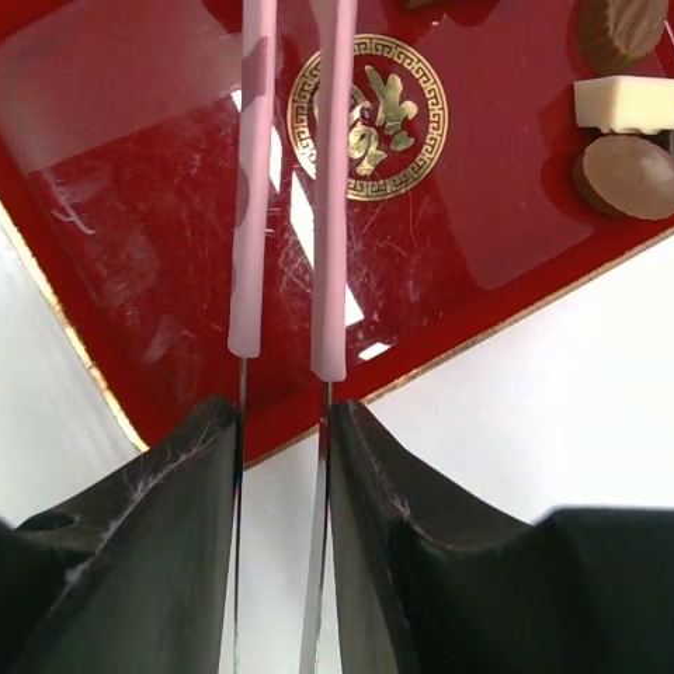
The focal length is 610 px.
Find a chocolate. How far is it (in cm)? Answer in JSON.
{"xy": [626, 174], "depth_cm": 19.9}
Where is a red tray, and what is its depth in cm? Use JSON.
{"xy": [84, 87], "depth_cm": 19.7}
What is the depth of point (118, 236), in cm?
20.3
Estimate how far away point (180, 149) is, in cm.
20.2
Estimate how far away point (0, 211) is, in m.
0.182
